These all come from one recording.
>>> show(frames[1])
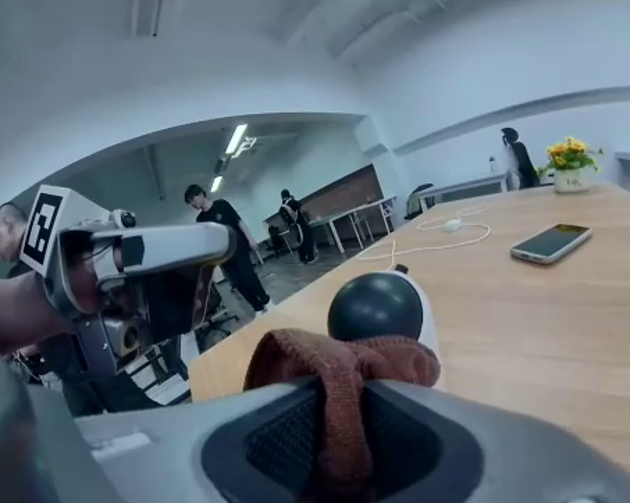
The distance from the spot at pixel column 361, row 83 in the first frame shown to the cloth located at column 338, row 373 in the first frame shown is three hundred ninety-five centimetres.
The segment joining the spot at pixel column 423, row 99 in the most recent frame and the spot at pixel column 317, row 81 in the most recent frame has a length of one hundred forty-four centimetres.
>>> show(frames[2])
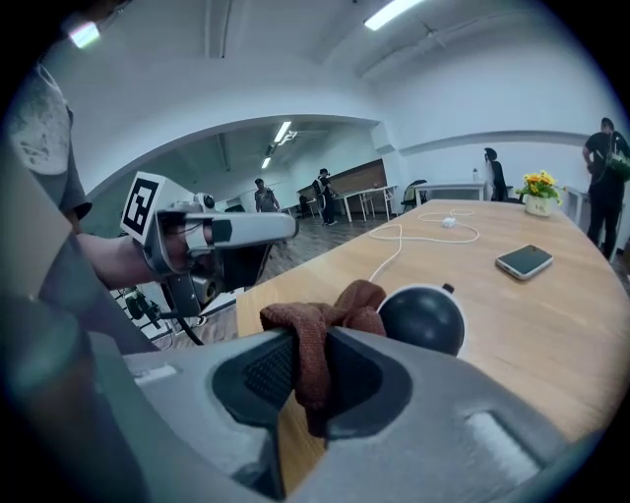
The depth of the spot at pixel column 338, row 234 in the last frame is three hundred eleven centimetres.
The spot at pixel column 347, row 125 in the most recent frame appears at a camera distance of three hundred eight centimetres.
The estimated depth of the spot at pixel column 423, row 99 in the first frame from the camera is two hundred thirty-four centimetres.
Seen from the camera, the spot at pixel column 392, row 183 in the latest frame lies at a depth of two hundred eighty-nine centimetres.
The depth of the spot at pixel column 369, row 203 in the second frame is three hundred seventy-four centimetres.
